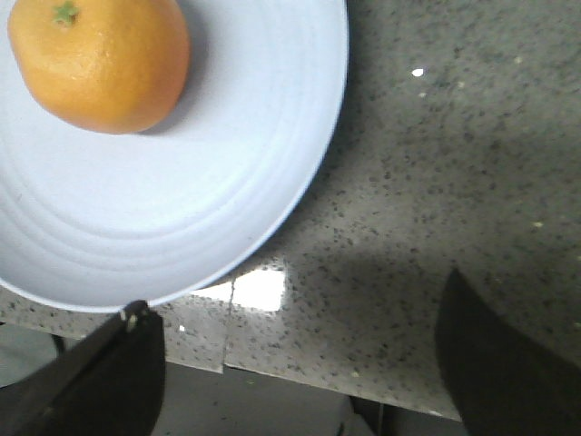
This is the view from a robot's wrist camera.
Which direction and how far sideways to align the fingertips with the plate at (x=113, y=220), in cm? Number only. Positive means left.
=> 9.2
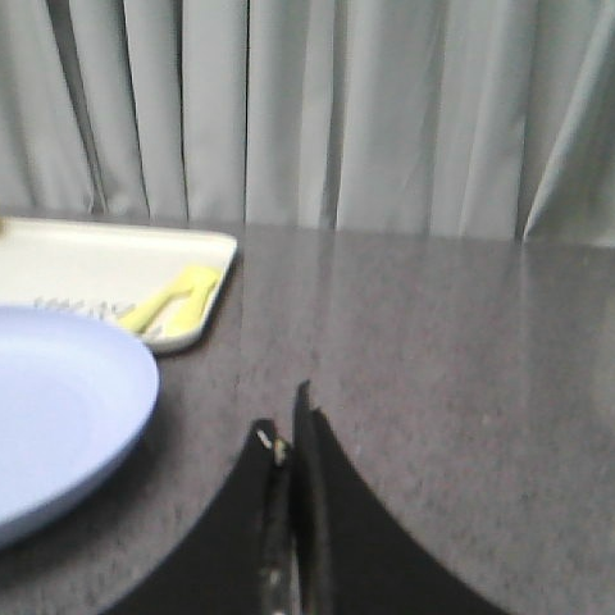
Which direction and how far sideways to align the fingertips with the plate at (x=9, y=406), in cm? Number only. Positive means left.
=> 15.5
